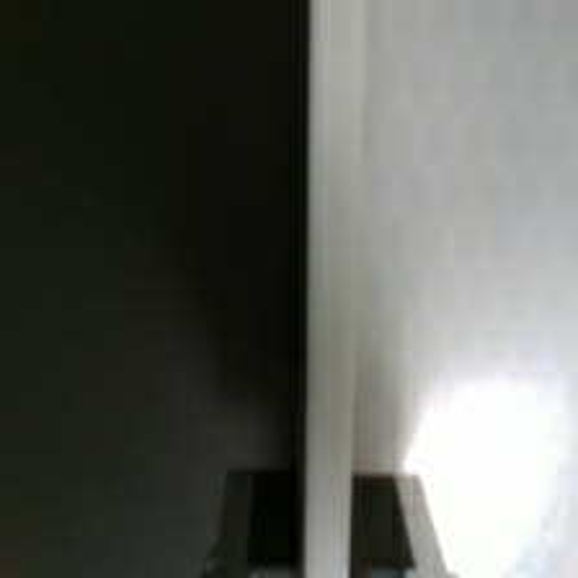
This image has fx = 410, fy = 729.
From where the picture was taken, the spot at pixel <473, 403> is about 0.108 m away.
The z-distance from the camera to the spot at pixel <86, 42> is 0.085 m.
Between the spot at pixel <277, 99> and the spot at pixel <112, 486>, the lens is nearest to the spot at pixel <277, 99>.
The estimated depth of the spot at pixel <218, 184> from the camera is 0.086 m.
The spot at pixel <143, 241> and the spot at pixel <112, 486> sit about 0.039 m from each other.
